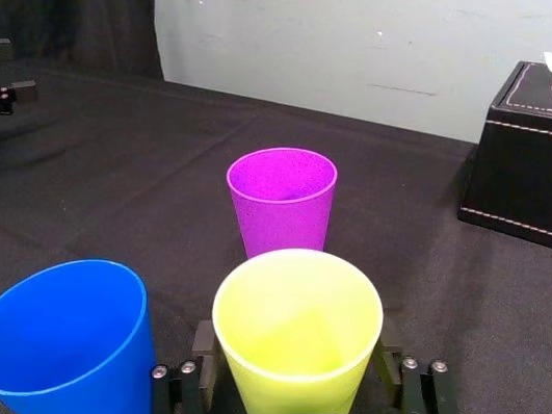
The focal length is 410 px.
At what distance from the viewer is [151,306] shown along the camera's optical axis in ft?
0.867

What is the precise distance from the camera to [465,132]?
69.2 cm

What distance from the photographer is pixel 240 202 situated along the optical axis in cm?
22.4

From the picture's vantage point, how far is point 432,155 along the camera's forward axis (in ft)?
1.384

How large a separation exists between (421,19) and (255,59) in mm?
344

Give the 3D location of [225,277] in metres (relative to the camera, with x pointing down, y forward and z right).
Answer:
(0.049, 0.285, -0.036)

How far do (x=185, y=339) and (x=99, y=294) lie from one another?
73 millimetres

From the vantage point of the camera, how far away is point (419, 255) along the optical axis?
0.982ft

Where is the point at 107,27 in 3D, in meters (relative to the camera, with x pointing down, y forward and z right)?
(-0.384, 0.862, -0.360)

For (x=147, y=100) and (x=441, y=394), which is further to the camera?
(x=147, y=100)

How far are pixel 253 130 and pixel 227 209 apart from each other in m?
0.161

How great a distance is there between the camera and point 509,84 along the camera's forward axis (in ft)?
1.022

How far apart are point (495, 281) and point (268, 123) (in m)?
0.312

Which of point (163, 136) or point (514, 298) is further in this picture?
point (163, 136)

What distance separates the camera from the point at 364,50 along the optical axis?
71.7cm

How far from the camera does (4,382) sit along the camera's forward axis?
0.484 ft

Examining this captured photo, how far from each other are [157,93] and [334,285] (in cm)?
51.3

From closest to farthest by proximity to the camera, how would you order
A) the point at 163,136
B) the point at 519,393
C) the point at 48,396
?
the point at 48,396, the point at 519,393, the point at 163,136

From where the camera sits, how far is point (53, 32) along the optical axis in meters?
0.816

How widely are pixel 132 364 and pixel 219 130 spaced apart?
1.215ft

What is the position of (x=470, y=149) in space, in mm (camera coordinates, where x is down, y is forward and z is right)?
(-60, 430, 203)

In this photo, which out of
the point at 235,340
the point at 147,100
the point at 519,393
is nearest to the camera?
the point at 235,340
